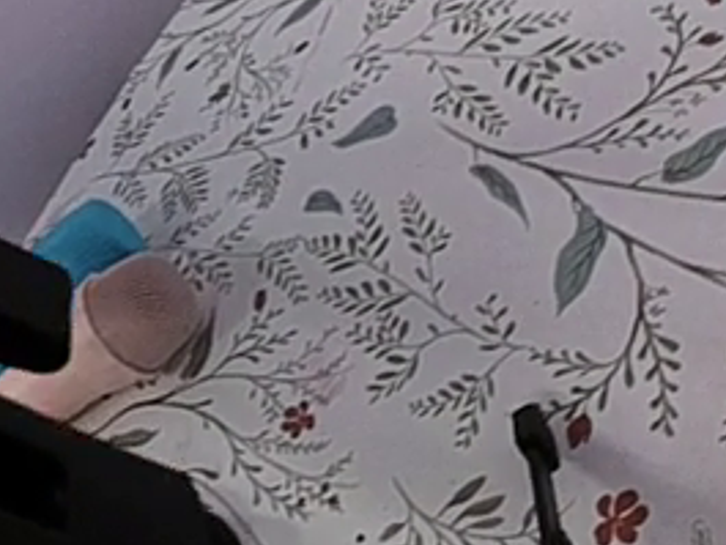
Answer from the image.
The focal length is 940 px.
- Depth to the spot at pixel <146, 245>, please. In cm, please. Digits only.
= 43.4
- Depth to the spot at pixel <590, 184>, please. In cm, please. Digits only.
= 31.5
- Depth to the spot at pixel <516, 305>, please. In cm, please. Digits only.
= 30.6
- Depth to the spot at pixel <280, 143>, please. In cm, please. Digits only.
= 42.6
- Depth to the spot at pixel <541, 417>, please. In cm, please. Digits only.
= 27.2
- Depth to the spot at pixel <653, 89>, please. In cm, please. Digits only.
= 32.3
